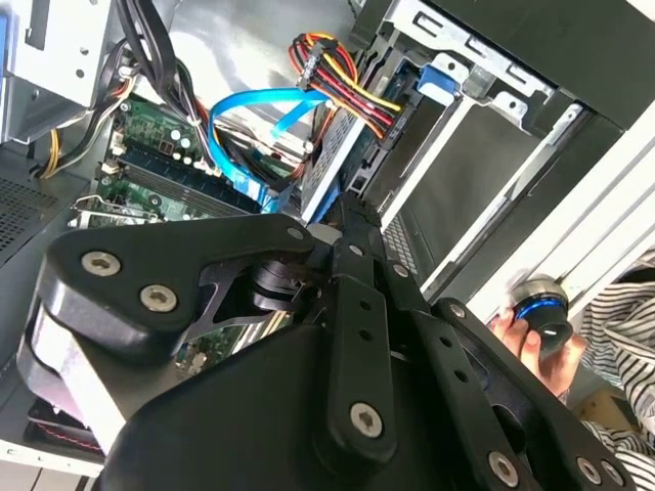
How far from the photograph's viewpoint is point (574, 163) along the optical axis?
0.188 metres

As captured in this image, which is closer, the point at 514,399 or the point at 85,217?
the point at 514,399

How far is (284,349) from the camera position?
7.9 centimetres

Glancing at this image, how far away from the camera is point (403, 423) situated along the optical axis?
0.246 feet

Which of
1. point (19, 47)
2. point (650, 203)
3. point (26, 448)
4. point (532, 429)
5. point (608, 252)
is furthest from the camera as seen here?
point (608, 252)

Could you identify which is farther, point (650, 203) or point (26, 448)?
point (650, 203)

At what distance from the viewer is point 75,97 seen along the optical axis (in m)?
0.176

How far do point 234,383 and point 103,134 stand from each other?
1.117 ft

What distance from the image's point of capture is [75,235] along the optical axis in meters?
0.073

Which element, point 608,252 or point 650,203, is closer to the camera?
point 650,203

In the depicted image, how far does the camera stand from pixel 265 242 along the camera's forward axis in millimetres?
102

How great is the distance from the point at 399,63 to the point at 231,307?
14.3 cm

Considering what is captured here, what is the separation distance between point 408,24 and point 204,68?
216mm

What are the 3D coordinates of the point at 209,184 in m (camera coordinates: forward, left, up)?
(0.339, 0.097, 0.049)

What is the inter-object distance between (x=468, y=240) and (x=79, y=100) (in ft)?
0.652

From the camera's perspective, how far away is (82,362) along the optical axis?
6.5cm

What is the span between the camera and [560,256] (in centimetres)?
43.6

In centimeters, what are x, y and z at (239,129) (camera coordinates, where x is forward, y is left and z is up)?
(29.4, 6.2, 8.3)

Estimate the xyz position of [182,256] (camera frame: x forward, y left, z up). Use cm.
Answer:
(8.3, 2.9, -0.3)

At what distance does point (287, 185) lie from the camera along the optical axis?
0.986ft

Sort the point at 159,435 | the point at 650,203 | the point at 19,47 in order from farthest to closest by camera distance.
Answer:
the point at 650,203 > the point at 19,47 > the point at 159,435

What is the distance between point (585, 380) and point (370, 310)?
220.2 centimetres

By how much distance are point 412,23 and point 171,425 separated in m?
0.161
